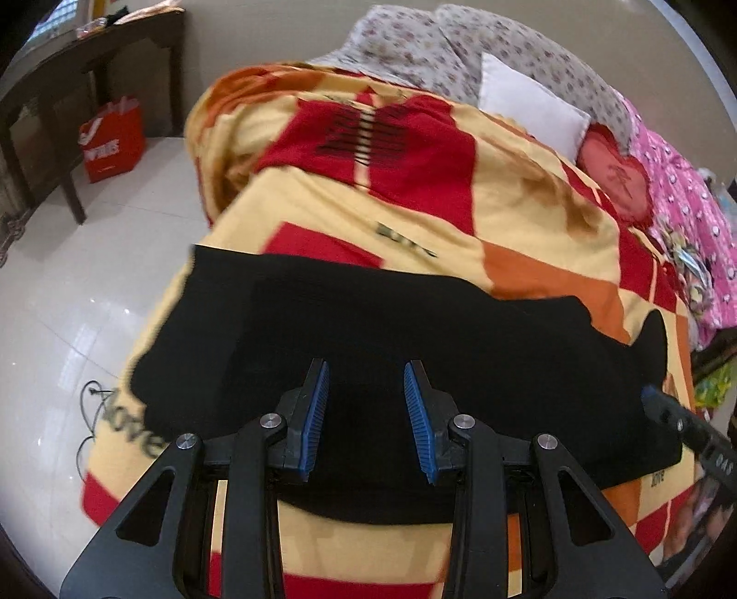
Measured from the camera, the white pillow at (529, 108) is 22.0 inches away.
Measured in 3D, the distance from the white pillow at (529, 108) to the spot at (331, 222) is 30.0 inches.
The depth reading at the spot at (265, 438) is 2.7 inches.
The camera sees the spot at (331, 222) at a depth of 8.9 inches.
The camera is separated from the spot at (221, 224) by 8.0 inches.
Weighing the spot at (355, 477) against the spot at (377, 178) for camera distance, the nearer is the spot at (355, 477).
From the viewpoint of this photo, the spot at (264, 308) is 5.7 inches away.
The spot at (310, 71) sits 15.1 inches from the camera.
